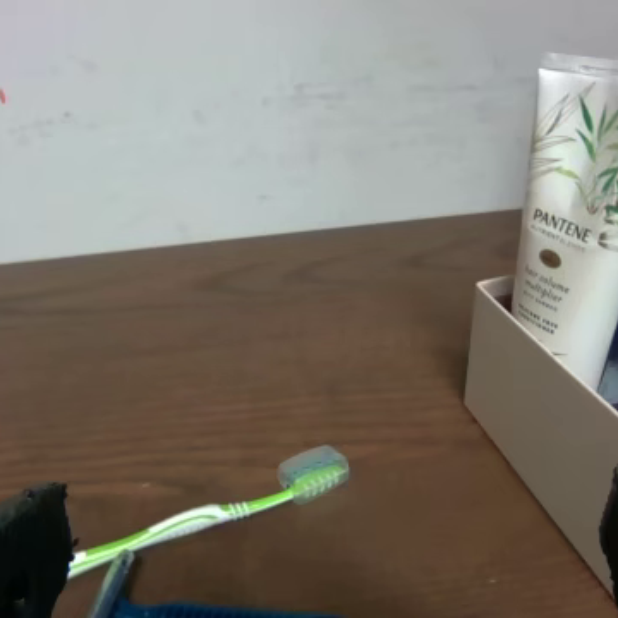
Q: Which direction, left or right, do you sweep the Pantene tube to get it closer to the gripper, as the camera sees it?
1) right
2) left
A: 2)
Q: If the gripper's lateral error is its position minus the Pantene tube's, with leftward positive in the camera view, is that error positive or negative?
1) positive
2) negative
A: 1)
